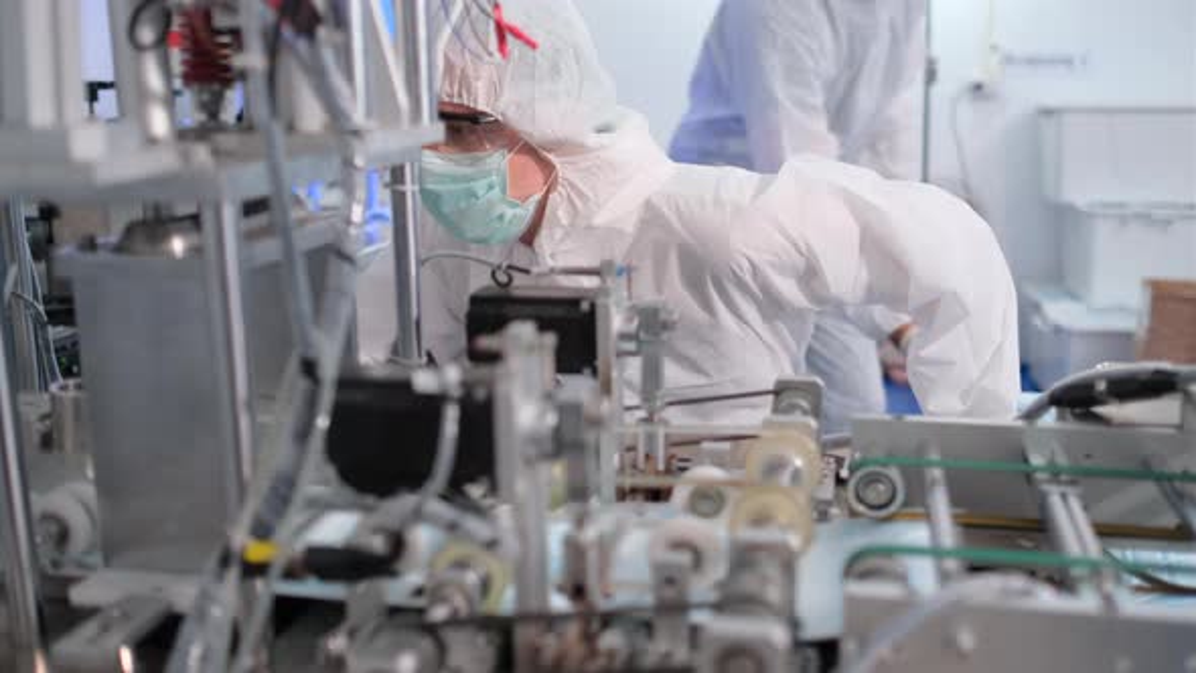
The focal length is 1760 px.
<question>Taking the black machine part at (406, 432) as the reference, how far behind it is the cable at (708, 400) in depth? A rough figure will do. Write numbers in words.</question>
<answer>Fifty-four centimetres</answer>
<question>Who is nearer to the camera, the blue surgical face mask at (473, 197) or point (465, 390)?</question>
<answer>Point (465, 390)</answer>
<question>What is the direct line distance between the cable at (708, 400) and point (603, 161)? A rough figure will do. Write numbers in words.</question>
<answer>Fifty-seven centimetres</answer>
<question>In terms of depth, which comes first from the camera: point (9, 51) or point (603, 161)?</question>
<answer>Point (9, 51)</answer>
<question>Measure the blue surgical face mask at (473, 197) to point (195, 181), straight line. A rough figure will do. Write numbers in words.</question>
<answer>Eighty-six centimetres</answer>
<question>depth of the metal rod at (230, 327)
A rough figure will do. Write numbers in words.</question>
<answer>One hundred thirty-eight centimetres</answer>
<question>Based on this photo, what's the distance between the metal rod at (230, 327) and the black machine part at (406, 432)? A rough figure will do. Write numbers in words.</question>
<answer>Seventeen centimetres</answer>
<question>depth from camera for point (195, 181)
A rough figure will do. Write numbers in words.</question>
<answer>One hundred thirty-four centimetres</answer>
